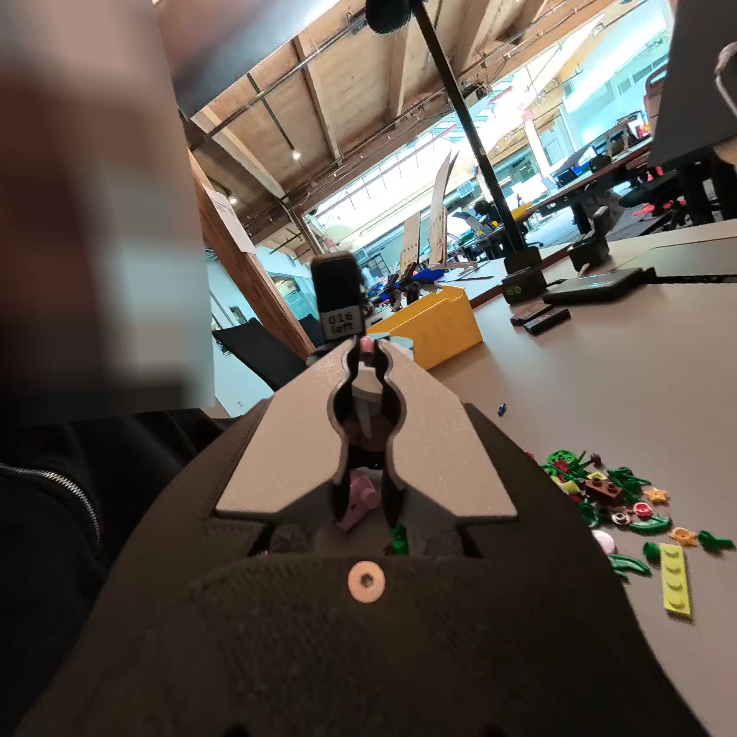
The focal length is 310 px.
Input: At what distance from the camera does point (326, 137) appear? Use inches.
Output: Somewhere near 193.6 inches.
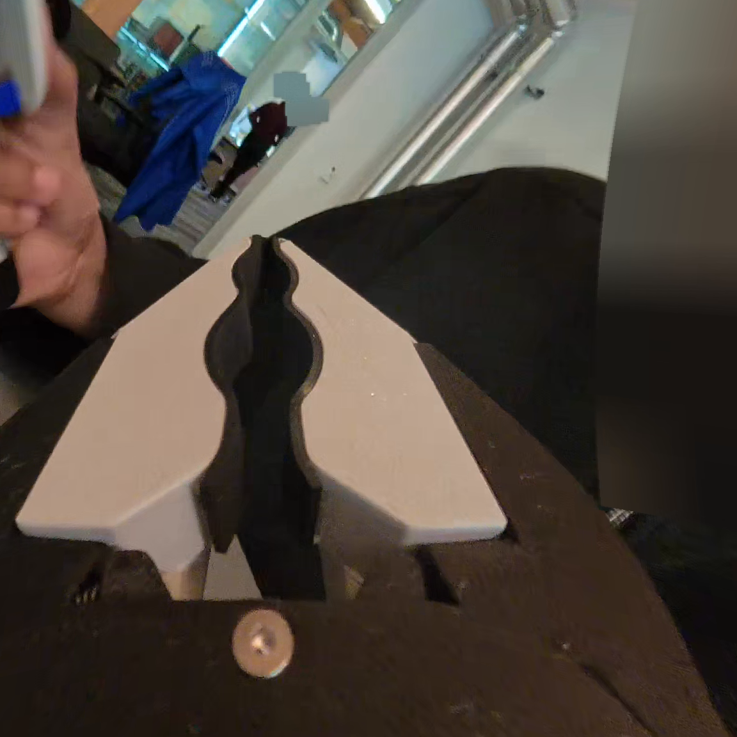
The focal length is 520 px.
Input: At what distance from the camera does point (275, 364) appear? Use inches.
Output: Somewhere near 14.3 inches.
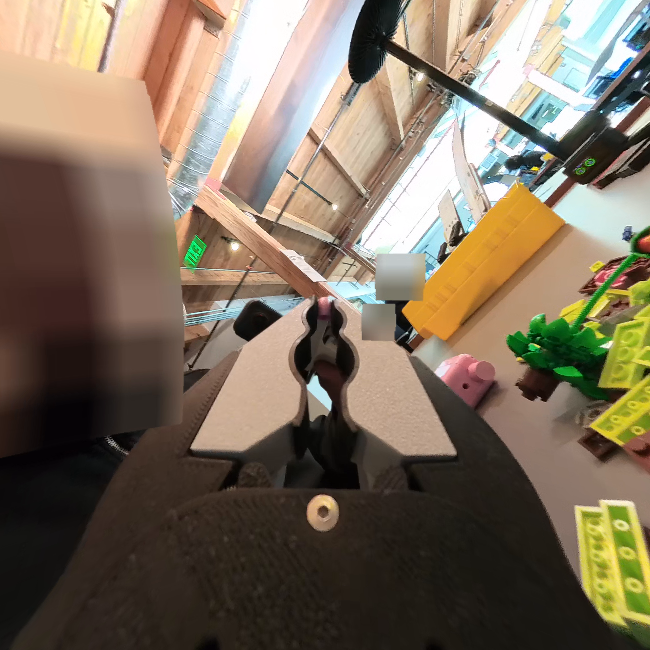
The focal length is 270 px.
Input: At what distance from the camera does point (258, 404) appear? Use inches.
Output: Somewhere near 3.0 inches.
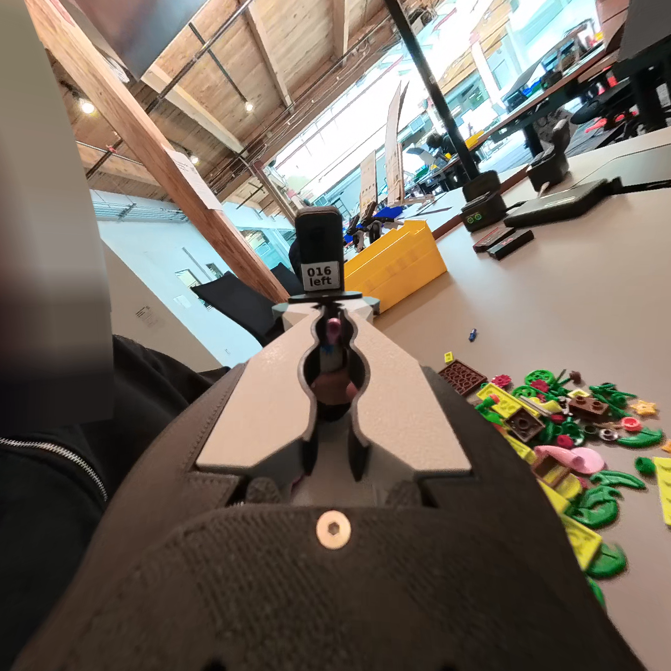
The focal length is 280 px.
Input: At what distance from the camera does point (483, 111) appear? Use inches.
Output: Somewhere near 194.5 inches.
